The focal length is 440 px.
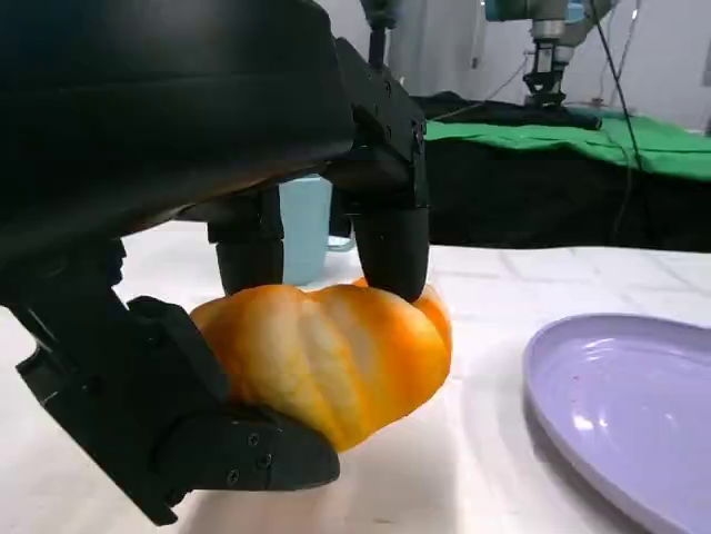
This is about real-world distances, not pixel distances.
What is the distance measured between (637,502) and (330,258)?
33.8cm

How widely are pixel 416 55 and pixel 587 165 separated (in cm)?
126.8

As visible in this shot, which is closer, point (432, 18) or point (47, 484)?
point (47, 484)

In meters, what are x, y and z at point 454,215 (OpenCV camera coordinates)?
(0.164, -0.094, 0.767)

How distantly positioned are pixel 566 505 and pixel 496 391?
0.082m

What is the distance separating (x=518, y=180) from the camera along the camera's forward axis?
2.461 feet

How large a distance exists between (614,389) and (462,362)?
9.4cm

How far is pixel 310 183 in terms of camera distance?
1.172 ft

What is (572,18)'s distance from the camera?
1.121 metres

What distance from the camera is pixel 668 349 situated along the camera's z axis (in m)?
0.301

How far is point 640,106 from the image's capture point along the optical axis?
74.18 inches

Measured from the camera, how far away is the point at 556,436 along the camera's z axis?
20.2 centimetres

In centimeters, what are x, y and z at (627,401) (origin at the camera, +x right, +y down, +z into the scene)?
(16.1, 8.1, 26.3)

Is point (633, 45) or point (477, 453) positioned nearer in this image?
point (477, 453)

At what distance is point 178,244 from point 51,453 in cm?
29.3

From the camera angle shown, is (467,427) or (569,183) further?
(569,183)

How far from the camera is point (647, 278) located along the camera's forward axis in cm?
46.8

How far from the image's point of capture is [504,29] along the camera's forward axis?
173.7 cm

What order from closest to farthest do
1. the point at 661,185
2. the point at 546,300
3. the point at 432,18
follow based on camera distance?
the point at 546,300 < the point at 661,185 < the point at 432,18

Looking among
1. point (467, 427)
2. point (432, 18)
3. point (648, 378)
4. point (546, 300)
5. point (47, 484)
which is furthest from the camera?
point (432, 18)

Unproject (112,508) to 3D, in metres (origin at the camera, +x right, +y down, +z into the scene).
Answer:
(-0.105, 0.101, 0.182)

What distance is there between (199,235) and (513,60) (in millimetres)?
1724

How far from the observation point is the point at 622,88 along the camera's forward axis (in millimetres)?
1865
